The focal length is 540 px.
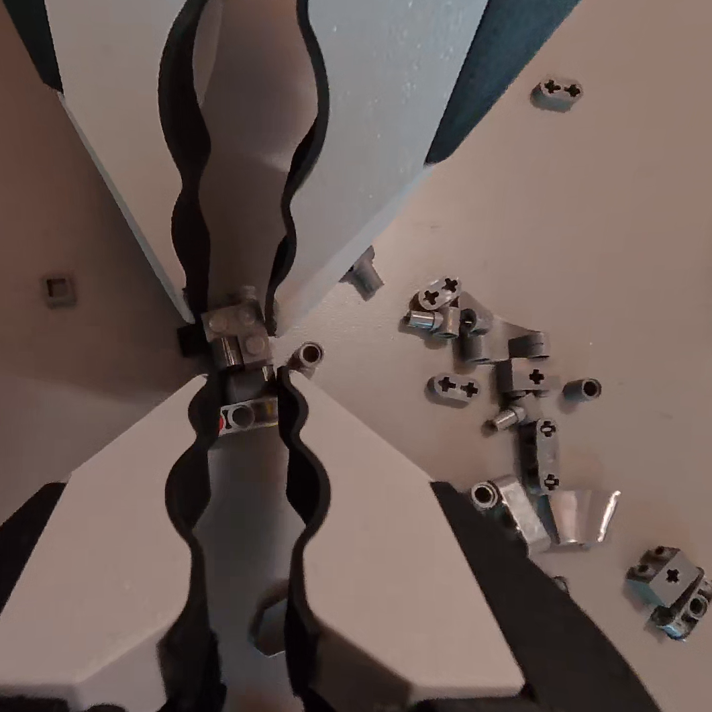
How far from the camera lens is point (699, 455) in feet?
0.66

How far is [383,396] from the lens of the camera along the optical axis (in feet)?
0.55

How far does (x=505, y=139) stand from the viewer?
0.662ft

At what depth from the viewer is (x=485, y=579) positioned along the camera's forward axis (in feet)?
0.26

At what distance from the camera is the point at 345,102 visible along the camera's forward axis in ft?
0.31

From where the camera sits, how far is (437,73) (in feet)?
0.30

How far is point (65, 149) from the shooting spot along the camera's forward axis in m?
0.15

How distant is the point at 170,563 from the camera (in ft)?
0.23

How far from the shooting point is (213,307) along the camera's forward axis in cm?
15.6

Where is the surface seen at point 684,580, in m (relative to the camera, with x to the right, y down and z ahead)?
(0.097, 0.071, 0.181)

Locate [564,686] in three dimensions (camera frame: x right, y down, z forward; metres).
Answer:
(0.024, 0.039, 0.065)

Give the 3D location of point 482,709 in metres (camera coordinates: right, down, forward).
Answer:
(0.014, 0.040, 0.060)
